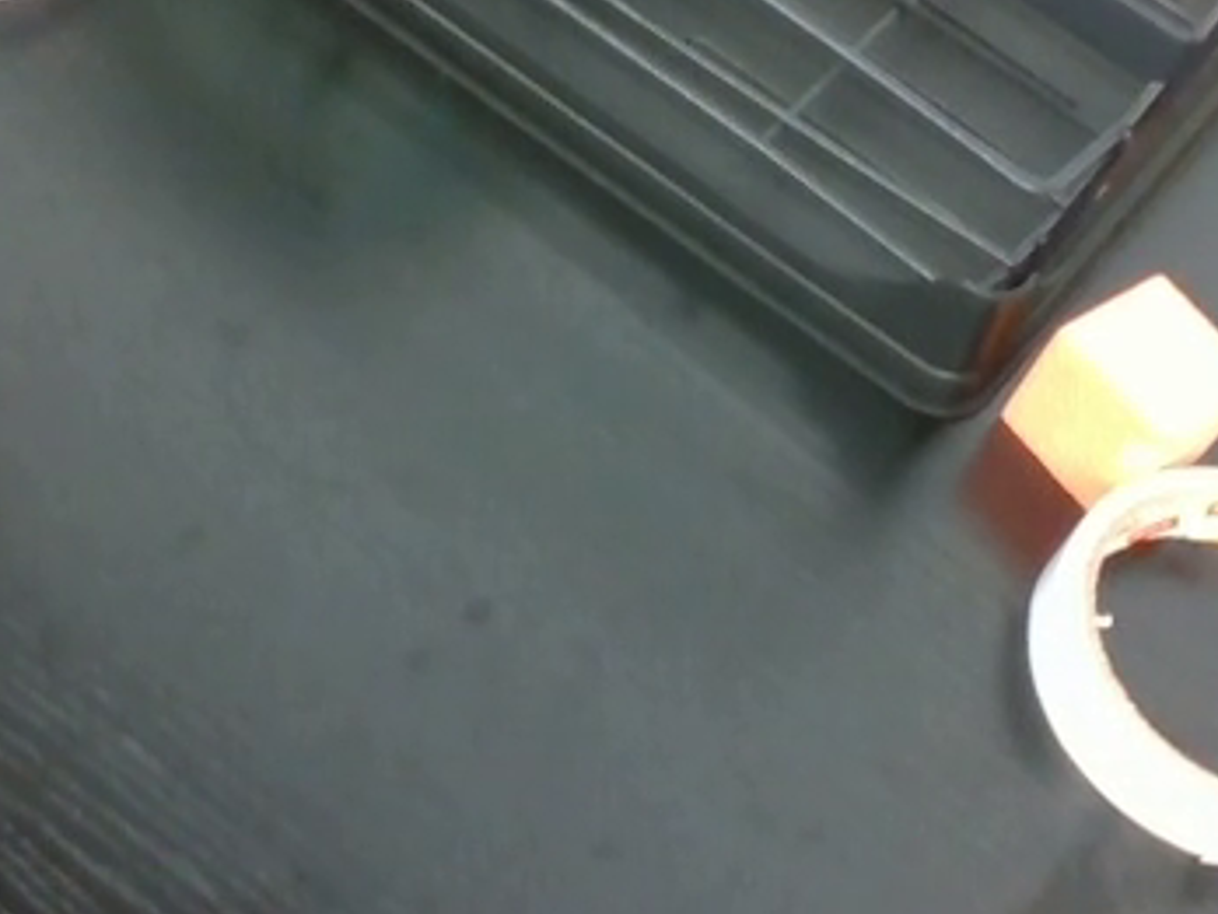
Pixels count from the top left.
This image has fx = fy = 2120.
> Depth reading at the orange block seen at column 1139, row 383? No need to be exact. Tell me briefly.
Around 499 millimetres.
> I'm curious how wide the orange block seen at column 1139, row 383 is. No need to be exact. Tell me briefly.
Somewhere near 52 millimetres.
